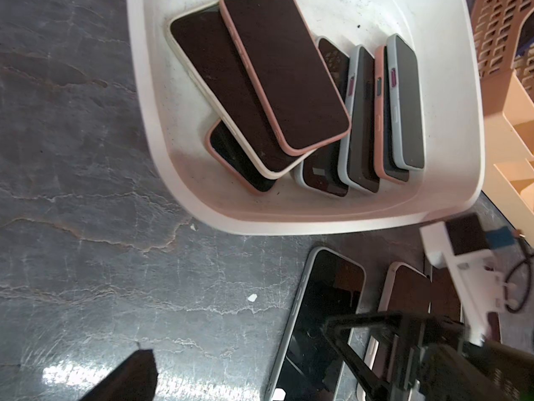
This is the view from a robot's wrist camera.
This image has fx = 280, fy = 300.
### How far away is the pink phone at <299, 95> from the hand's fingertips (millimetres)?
roughly 212 mm

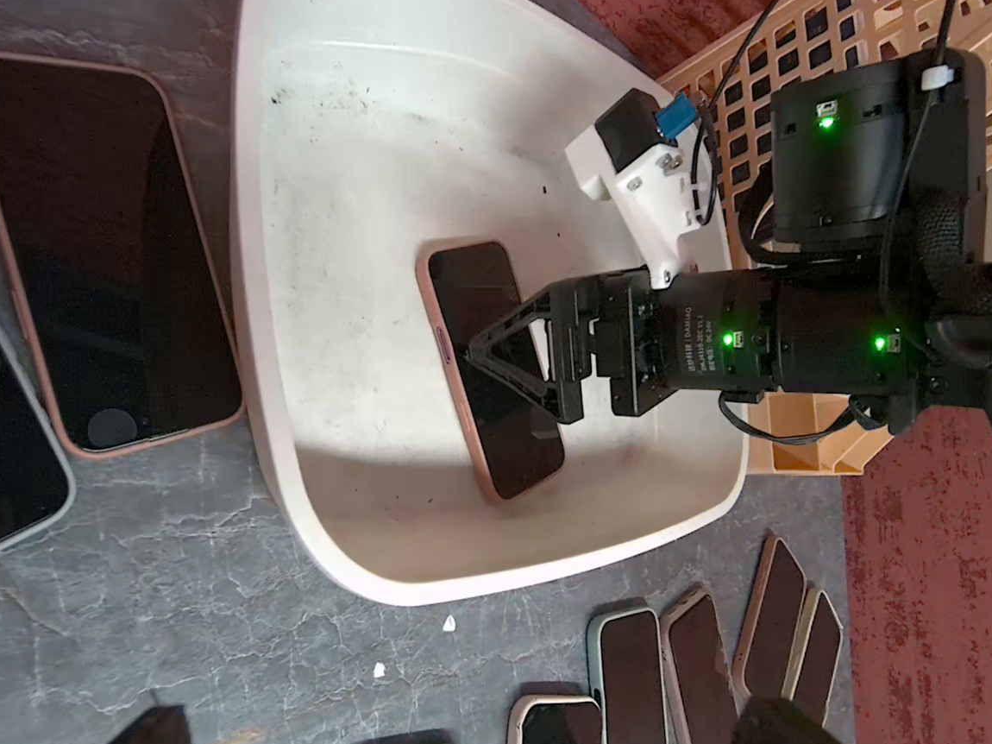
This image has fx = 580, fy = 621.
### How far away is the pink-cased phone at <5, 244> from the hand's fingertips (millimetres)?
roughly 237 mm

